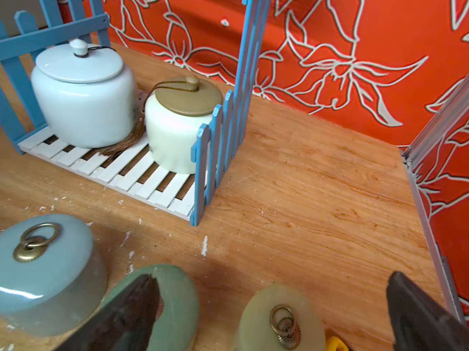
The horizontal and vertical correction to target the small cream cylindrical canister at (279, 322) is 0.7 centimetres to the right and 14.0 centimetres down.
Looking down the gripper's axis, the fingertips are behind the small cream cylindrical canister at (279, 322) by 6.6 centimetres.
